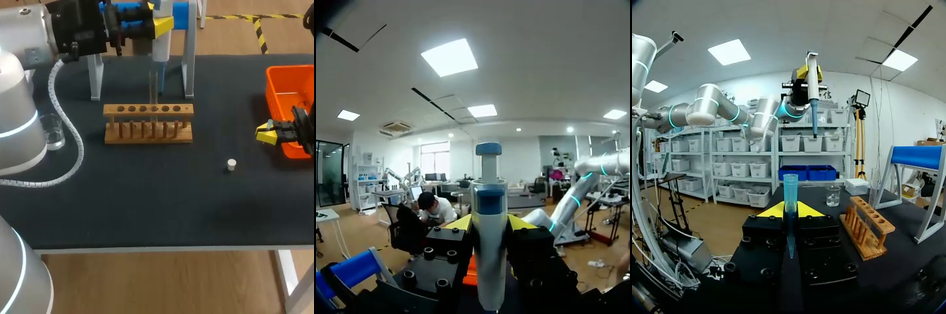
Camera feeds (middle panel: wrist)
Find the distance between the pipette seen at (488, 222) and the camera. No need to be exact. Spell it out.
eight centimetres
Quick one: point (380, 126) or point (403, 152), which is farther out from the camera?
point (403, 152)
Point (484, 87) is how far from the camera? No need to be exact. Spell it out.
two hundred nineteen centimetres
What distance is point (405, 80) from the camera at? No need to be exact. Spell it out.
one hundred seventy-nine centimetres
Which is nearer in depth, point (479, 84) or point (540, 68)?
point (540, 68)
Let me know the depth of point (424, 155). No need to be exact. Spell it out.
six hundred one centimetres
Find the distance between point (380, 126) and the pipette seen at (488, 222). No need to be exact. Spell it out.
four hundred sixty-one centimetres
